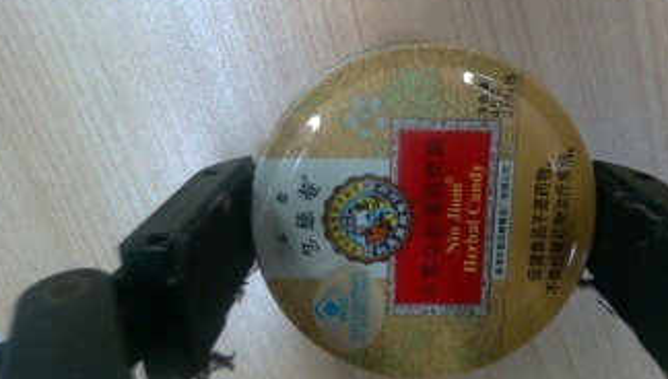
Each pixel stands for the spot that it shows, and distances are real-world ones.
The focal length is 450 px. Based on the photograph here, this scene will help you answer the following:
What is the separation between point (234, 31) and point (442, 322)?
8.0cm

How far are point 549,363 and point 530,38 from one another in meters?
0.087

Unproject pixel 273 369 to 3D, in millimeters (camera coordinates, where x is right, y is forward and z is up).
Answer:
(-16, 125, -48)

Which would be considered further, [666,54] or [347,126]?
[666,54]

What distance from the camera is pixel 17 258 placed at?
12.1 centimetres

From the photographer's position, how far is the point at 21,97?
4.40 inches

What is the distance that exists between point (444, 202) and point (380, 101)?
0.066ft

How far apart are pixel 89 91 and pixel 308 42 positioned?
53mm

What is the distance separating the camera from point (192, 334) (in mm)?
71

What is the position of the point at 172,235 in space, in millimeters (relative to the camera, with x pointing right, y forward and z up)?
(-23, 68, -7)

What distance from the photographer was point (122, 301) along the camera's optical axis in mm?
69

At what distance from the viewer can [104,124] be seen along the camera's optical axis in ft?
0.368

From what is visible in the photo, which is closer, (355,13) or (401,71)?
(401,71)

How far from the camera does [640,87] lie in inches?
4.02

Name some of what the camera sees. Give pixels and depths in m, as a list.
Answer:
- round gold candy tin (429, 239): 0.077 m

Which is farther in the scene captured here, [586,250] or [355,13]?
[355,13]

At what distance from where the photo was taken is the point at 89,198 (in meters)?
0.117

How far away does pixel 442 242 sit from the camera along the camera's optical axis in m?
0.078
